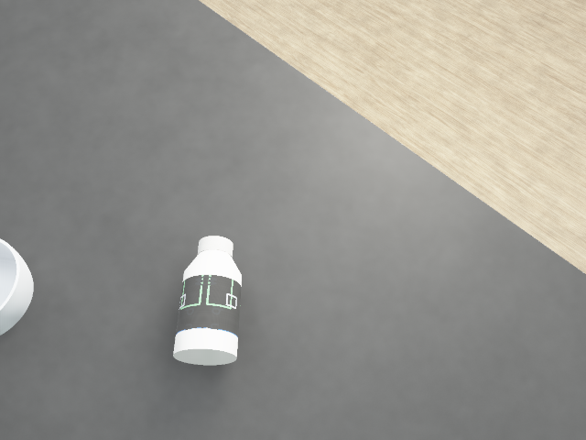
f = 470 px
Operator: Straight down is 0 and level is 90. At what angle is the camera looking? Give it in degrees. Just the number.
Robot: 31
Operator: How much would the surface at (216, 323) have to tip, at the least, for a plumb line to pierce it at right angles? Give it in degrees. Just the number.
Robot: 25
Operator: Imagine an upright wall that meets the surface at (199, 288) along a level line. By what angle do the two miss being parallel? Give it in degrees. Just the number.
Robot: 77
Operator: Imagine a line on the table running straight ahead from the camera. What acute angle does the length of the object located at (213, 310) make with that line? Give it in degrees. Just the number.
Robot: 1
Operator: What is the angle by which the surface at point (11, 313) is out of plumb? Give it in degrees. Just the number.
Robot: 6
